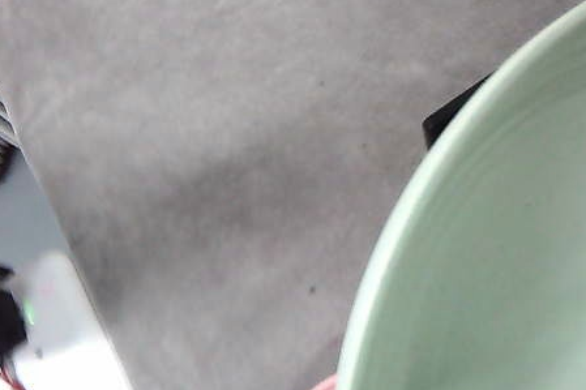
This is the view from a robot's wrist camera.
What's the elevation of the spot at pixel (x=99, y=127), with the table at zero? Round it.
0.00 meters
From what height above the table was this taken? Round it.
0.39 meters
